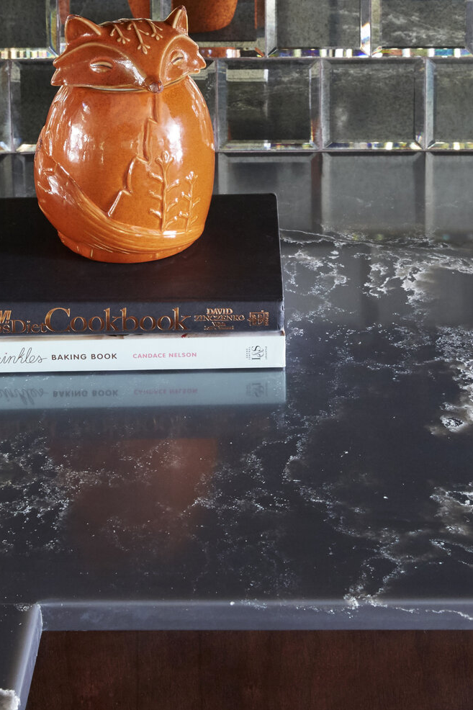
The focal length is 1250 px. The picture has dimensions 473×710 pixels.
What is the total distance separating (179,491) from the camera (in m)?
0.88

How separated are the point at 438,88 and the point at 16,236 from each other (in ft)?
2.60

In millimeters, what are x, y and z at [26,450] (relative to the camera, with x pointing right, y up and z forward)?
(-156, -70, 944)

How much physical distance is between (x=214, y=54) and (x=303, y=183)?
0.24 m

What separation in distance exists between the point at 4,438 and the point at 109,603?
0.83ft

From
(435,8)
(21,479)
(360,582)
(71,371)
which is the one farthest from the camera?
(435,8)

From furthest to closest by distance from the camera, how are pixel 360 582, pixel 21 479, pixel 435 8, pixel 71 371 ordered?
pixel 435 8 > pixel 71 371 > pixel 21 479 > pixel 360 582

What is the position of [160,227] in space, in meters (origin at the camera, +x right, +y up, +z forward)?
(-0.07, 0.12, 1.13)

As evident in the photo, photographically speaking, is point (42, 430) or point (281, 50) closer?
point (42, 430)

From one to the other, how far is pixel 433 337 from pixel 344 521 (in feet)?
1.18

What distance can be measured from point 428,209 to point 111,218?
0.58 m

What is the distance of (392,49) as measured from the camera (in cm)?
175

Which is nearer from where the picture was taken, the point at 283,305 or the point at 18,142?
the point at 283,305

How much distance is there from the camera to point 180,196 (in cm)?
112

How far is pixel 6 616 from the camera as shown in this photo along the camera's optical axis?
0.74 m

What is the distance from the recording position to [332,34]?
1741mm

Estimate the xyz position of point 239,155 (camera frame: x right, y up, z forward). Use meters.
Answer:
(0.00, 0.29, 1.80)

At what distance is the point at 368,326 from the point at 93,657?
48 cm

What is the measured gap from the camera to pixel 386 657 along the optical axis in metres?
0.80

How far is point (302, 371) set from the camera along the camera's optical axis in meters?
1.08

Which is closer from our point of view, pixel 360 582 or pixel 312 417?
pixel 360 582

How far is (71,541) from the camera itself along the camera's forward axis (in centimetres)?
82

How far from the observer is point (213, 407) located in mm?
1007
